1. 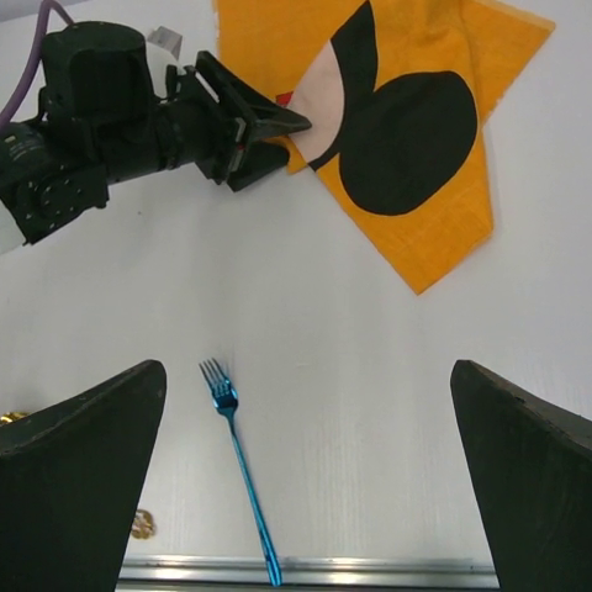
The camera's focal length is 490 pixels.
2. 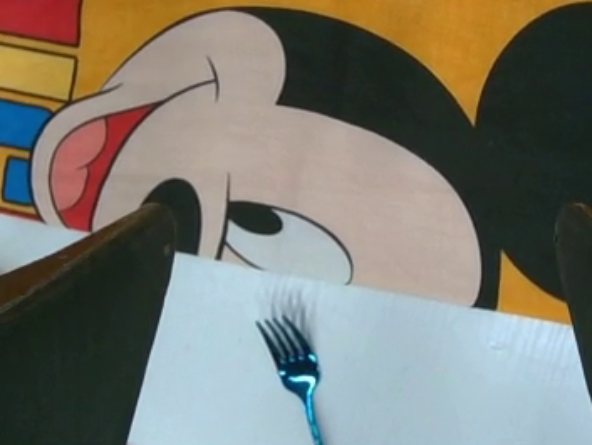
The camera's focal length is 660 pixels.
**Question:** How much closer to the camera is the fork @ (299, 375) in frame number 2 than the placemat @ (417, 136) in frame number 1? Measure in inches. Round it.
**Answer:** 4 in.

